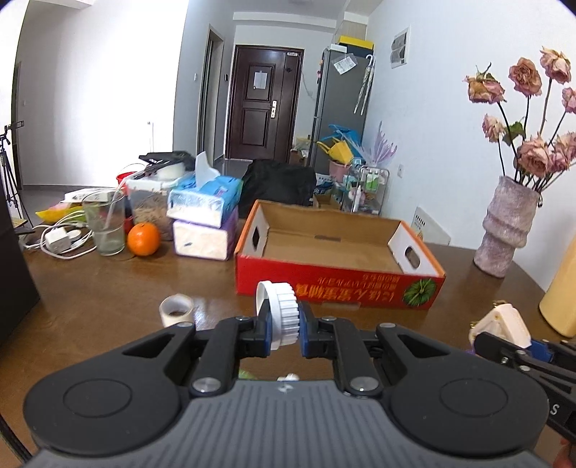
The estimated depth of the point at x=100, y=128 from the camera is 2.3 metres.
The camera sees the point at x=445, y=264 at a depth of 0.6 metres.
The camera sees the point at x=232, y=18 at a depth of 3.2 metres.
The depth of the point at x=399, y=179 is 1.8 metres.
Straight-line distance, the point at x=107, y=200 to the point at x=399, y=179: 1.8 metres.
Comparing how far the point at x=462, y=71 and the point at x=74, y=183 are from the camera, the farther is the point at x=74, y=183.
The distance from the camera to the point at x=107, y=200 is 0.5 metres.
